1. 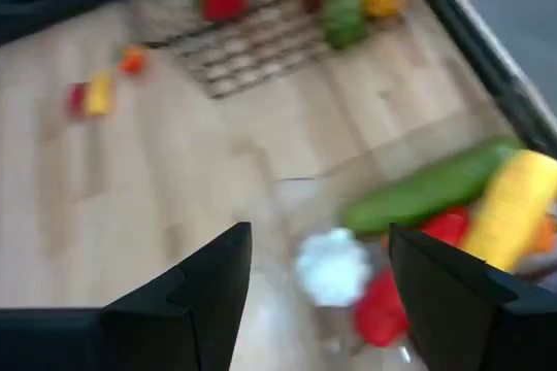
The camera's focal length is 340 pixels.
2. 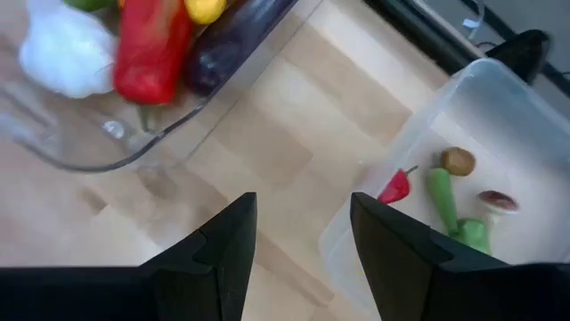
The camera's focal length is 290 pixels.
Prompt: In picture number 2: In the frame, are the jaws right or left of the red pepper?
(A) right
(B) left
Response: A

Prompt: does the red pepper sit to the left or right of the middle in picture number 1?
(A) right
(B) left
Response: A

